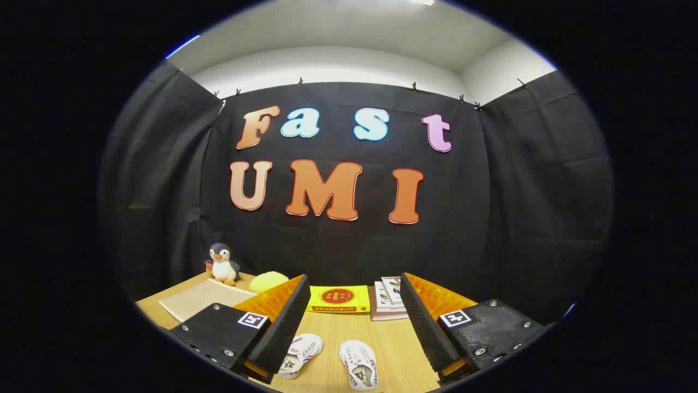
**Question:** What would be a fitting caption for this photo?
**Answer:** A gripper reaches over a wooden table in front of a black curtain decorated with colourful letters.

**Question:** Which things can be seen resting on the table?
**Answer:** A toy penguin, a rounded yellow object, a flat beige item, a yellow box, a stack of books and a pair of white shoes are on the table.

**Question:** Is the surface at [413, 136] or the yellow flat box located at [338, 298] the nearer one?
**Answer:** yellow flat box located at [338, 298]

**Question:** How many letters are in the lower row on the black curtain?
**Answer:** There are three letters in the lower row.

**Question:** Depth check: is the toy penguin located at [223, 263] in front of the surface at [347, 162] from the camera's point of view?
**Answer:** yes

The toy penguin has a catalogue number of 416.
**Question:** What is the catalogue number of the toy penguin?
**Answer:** 416

